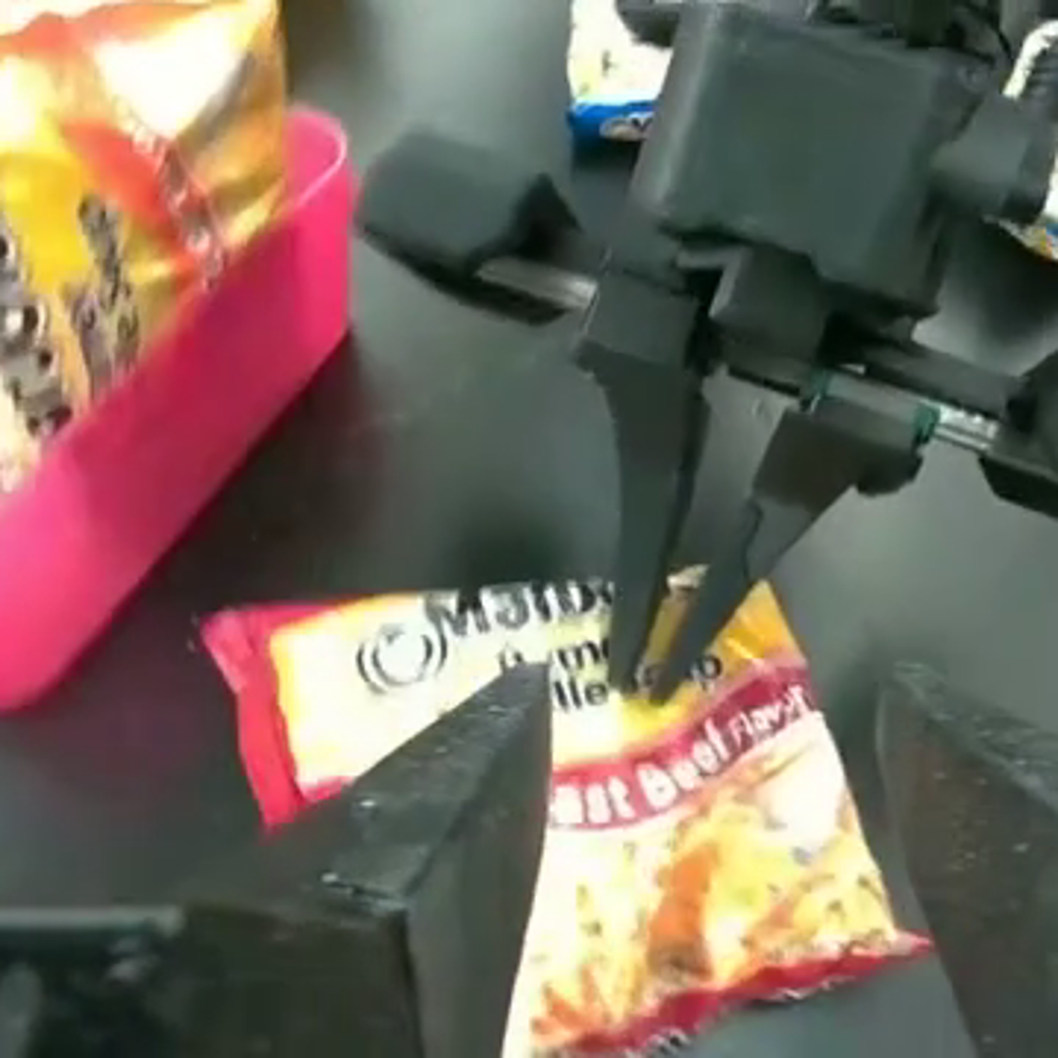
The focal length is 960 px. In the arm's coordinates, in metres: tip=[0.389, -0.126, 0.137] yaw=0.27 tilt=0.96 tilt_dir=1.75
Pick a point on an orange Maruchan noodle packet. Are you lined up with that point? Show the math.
Orange Maruchan noodle packet: pixel (712, 906)
Where the gripper would land, going straight down: (608, 941)
Error right in the picture: about 0.023 m
Error up in the picture: about 0.007 m
Picture right, in the arm's axes = (cos(yaw), sin(yaw)) = (cos(0.27), sin(0.27)) = (0.964, 0.267)
Picture up, in the arm's axes = (-sin(yaw), cos(yaw)) = (-0.267, 0.964)
Move = error right * picture right + error up * picture up = 0.023 * (0.964, 0.267) + 0.007 * (-0.267, 0.964) = (0.020, 0.013) m
New position = tip + move = (0.389, -0.126) + (0.020, 0.013) = (0.409, -0.113) m
Distance to move = sqrt(0.020^2 + 0.013^2) = 0.024 m
Lined up (within 0.02 m)? 0.024 >= 0.02, so no
